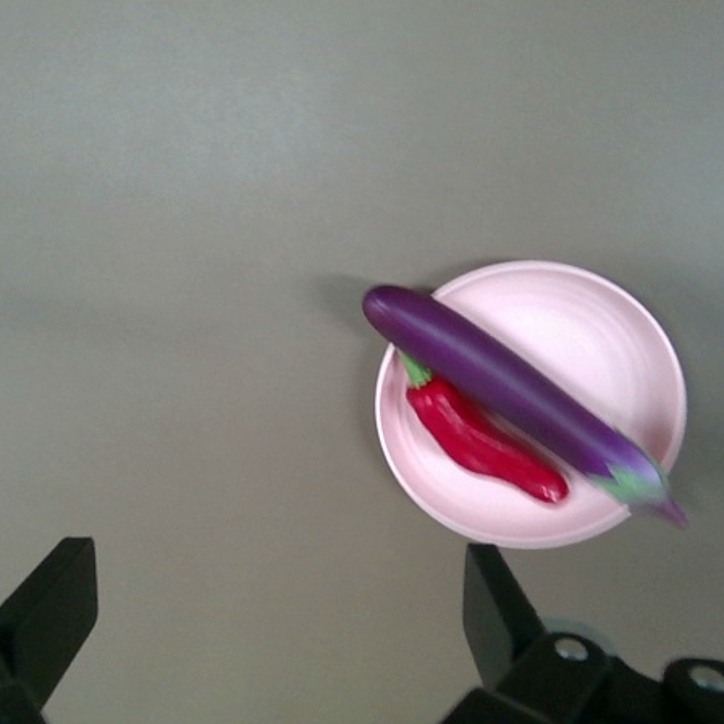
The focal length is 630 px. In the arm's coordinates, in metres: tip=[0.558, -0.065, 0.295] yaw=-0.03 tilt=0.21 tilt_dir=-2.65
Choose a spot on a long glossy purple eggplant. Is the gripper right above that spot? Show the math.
Long glossy purple eggplant: pixel (414, 320)
Spot straight below the gripper: (380, 351)
Gap right in the picture ≈ 0.027 m
Gap up in the picture ≈ 0.034 m
Picture right, in the arm's axes = (cos(yaw), sin(yaw)) = (cos(-0.03), sin(-0.03)) = (1.000, -0.030)
Picture up, in the arm's axes = (-sin(yaw), cos(yaw)) = (0.030, 1.000)
Move = gap right × picture right + gap up × picture up = 0.027 × (1.000, -0.030) + 0.034 × (0.030, 1.000) = (0.028, 0.033) m
Target = tip + move = (0.558, -0.065) + (0.028, 0.033) = (0.586, -0.032) m
Length of the move = √(0.028² + 0.033²) = 0.043 m
Lined up (within 0.02 m)? 0.043 ≥ 0.02, so no
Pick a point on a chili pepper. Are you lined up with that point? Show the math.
Chili pepper: pixel (471, 440)
Spot straight below the gripper: (380, 351)
Gap right in the picture ≈ 0.063 m
Gap up in the picture ≈ -0.048 m
Picture right, in the arm's axes = (cos(yaw), sin(yaw)) = (cos(-0.03), sin(-0.03)) = (1.000, -0.030)
Picture up, in the arm's axes = (-sin(yaw), cos(yaw)) = (0.030, 1.000)
Move = gap right × picture right + gap up × picture up = 0.063 × (1.000, -0.030) + (-0.048) × (0.030, 1.000) = (0.062, -0.050) m
Target = tip + move = (0.558, -0.065) + (0.062, -0.050) = (0.620, -0.115) m
Length of the move = √(0.062² + (-0.050)²) = 0.080 m
Lined up (within 0.02 m)? 0.080 ≥ 0.02, so no
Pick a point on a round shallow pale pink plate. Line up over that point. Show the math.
Round shallow pale pink plate: pixel (579, 327)
Spot straight below the gripper: (380, 351)
Gap right in the picture ≈ 0.134 m
Gap up in the picture ≈ 0.021 m
Picture right, in the arm's axes = (cos(yaw), sin(yaw)) = (cos(-0.03), sin(-0.03)) = (1.000, -0.030)
Picture up, in the arm's axes = (-sin(yaw), cos(yaw)) = (0.030, 1.000)
Move = gap right × picture right + gap up × picture up = 0.134 × (1.000, -0.030) + 0.021 × (0.030, 1.000) = (0.135, 0.017) m
Target = tip + move = (0.558, -0.065) + (0.135, 0.017) = (0.693, -0.048) m
Length of the move = √(0.135² + 0.017²) = 0.136 m
Lined up to begin with (within 0.02 m)? 0.136 ≥ 0.02, so no
